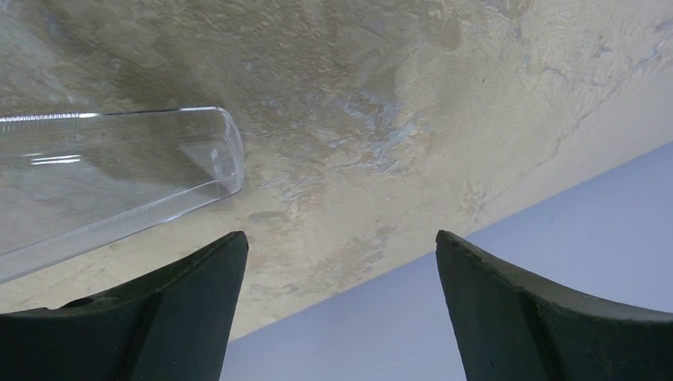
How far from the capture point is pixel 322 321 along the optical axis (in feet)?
1.20

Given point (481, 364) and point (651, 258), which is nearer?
point (481, 364)

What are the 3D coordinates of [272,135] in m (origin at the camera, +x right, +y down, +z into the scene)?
(-0.027, -0.023, 0.134)

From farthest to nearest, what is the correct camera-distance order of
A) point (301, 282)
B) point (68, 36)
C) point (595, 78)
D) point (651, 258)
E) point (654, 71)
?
1. point (651, 258)
2. point (301, 282)
3. point (654, 71)
4. point (595, 78)
5. point (68, 36)

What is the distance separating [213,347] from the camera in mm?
110

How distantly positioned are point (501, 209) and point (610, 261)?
133 millimetres

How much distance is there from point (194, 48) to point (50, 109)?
0.04 metres

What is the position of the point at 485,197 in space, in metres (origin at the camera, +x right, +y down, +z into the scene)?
(0.118, 0.002, 0.285)

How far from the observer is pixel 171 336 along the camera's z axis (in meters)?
0.08

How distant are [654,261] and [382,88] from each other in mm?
378

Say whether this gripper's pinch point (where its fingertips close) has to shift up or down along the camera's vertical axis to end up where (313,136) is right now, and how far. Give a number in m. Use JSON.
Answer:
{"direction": "up", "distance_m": 0.051}

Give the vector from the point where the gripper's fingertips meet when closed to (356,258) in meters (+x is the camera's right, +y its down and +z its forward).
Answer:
(0.014, 0.027, 0.142)

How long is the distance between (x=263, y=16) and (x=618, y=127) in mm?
296

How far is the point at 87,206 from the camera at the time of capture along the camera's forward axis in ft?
0.42

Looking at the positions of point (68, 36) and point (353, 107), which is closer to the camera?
point (68, 36)

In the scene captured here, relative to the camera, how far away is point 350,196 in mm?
197

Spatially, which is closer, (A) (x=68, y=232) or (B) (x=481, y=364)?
(B) (x=481, y=364)

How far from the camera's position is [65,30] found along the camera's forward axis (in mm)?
80

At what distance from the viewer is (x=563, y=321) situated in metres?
0.06

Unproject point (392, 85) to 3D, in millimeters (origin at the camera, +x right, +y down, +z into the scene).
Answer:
(20, -43, 136)

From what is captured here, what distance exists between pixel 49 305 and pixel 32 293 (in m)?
0.02

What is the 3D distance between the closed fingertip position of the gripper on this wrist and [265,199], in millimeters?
48

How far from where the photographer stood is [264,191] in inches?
6.41

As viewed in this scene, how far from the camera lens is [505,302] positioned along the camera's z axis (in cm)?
8.5

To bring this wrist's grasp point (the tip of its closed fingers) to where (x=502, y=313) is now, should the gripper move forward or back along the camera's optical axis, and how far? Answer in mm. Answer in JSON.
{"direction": "back", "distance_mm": 62}

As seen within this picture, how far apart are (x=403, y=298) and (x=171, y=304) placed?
315 millimetres

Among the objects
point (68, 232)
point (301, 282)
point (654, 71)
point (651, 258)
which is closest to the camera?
point (68, 232)
